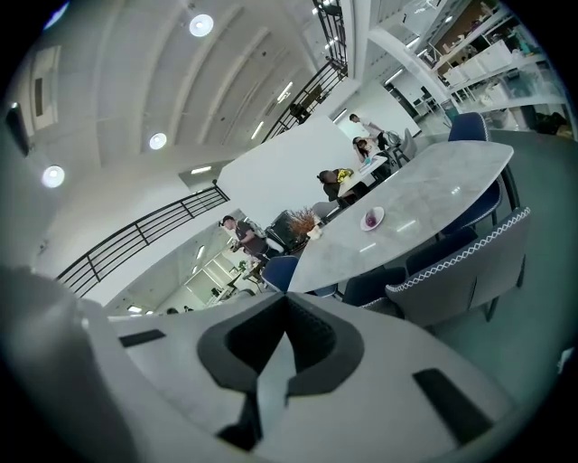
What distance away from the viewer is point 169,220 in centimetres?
339.3

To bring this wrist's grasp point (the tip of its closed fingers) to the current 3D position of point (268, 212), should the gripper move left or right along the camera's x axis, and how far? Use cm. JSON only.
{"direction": "left", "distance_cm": 65.0}

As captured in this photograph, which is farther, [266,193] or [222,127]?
[222,127]

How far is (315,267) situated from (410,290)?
0.538m

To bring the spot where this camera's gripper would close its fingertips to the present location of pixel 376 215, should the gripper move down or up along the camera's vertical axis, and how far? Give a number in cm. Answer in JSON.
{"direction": "up", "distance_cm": 11.8}

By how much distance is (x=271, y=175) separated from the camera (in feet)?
12.656

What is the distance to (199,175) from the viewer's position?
5447 millimetres

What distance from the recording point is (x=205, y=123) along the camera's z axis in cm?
454.6

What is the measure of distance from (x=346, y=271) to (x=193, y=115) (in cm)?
693.1

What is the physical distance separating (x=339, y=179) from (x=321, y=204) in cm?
50.6

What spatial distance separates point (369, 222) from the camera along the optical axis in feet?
1.820

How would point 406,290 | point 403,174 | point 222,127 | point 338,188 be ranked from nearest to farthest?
point 406,290, point 403,174, point 338,188, point 222,127

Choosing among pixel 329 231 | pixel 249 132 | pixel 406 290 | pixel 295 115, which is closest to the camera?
pixel 406 290

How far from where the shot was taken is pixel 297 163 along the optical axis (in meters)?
3.386

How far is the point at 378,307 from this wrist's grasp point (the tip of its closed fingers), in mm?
361

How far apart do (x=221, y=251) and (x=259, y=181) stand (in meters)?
5.768

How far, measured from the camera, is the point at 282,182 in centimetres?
381.9

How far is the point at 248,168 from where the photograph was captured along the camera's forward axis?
13.305 ft

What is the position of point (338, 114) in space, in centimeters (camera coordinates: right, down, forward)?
(183.9, -423.6, 401.8)

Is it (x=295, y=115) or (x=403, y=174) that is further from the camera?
(x=295, y=115)

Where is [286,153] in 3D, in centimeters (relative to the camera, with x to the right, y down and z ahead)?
(-4.6, -201.8, 337.5)

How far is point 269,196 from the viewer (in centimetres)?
420.3

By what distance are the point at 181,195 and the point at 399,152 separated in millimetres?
5955

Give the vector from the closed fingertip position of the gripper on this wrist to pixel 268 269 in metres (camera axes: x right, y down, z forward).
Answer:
(-0.171, 0.307, 1.087)

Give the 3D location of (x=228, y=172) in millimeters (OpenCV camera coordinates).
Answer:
(-2155, -2022, 4445)

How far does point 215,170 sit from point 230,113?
289.6 cm

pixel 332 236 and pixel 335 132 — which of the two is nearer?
pixel 332 236
